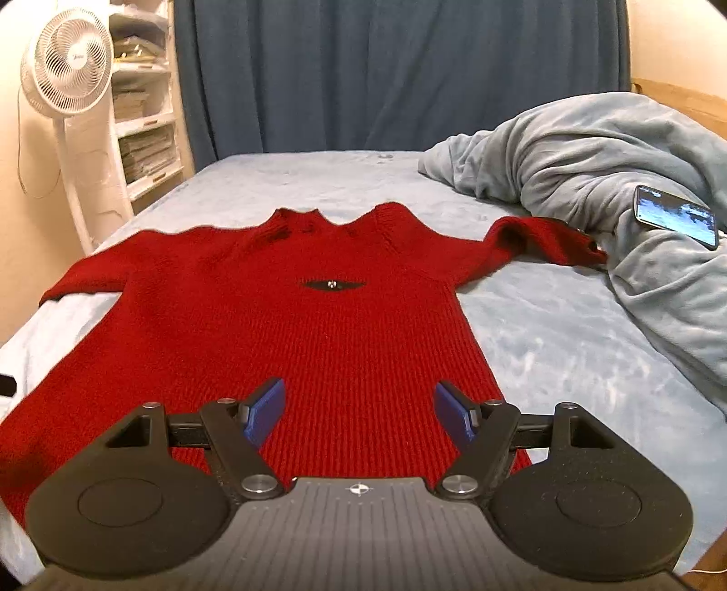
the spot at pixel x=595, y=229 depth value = 51.0 cm
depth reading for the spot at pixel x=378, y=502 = 5.3 cm
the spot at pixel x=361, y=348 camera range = 34.3 cm
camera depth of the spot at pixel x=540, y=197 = 61.2 cm
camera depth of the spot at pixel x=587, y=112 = 48.6 cm
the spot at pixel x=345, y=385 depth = 30.4 cm
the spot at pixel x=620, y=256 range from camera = 42.0 cm
